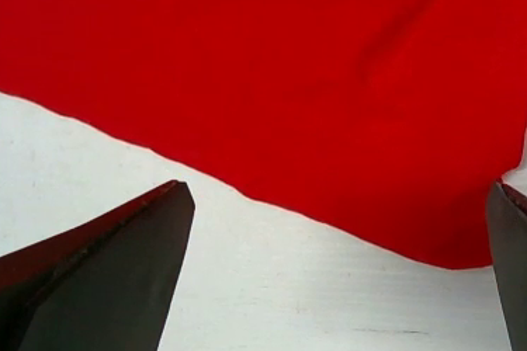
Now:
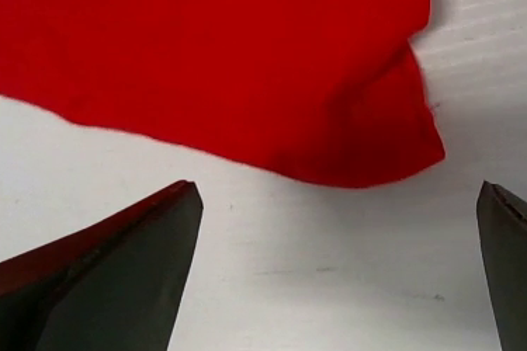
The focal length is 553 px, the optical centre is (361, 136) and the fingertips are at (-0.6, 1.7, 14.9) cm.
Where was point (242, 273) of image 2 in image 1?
[344, 328]
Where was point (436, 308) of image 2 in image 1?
out of view
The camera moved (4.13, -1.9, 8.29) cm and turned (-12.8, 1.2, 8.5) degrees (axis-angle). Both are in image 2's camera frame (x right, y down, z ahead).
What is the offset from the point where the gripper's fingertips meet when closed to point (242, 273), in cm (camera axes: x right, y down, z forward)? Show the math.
In image 1: (344, 328)
Lens distortion: small
Corrected for the turn = (344, 328) rotated by (12.8, -1.2, -8.5) degrees = (352, 199)
Shift in x = 352 - 242 = 110 px
Pixels from centre = 352 - 361 = -9 px
Depth = (focal length * move right - pixels from centre * move ahead) / shift = (553 * 4.13 - (-9) * 8.29) / 110 = (2283.89 - (-74.61)) / 110 = 2358.5 / 110 = 21.4 cm
Right of the camera = (x - centre x) * depth / focal length = (242 - 361) * 21.4 / 553 = -4.6 cm
Down from the camera = (y - centre y) * depth / focal length = (273 - 136) * 21.4 / 553 = 5.3 cm
From the fingertips = (right, down, depth) - fingertips = (-4.6, 5.3, 21.4) - (-0.6, 1.7, 14.9) = (-4.0, 3.6, 6.5) cm
Between the fingers? no
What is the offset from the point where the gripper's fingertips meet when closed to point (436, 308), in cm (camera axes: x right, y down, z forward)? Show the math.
In image 1: out of view, so can't triangulate
Depth by eye ~ 19.5 cm
Right of the camera = (x - centre x) * depth / focal length = (436 - 361) * 19.5 / 553 = 2.6 cm
Down from the camera = (y - centre y) * depth / focal length = (308 - 136) * 19.5 / 553 = 6.1 cm
From the fingertips = (right, down, depth) - fingertips = (2.6, 6.1, 19.5) - (-0.6, 1.7, 14.9) = (3.2, 4.4, 4.6) cm
Between the fingers? no
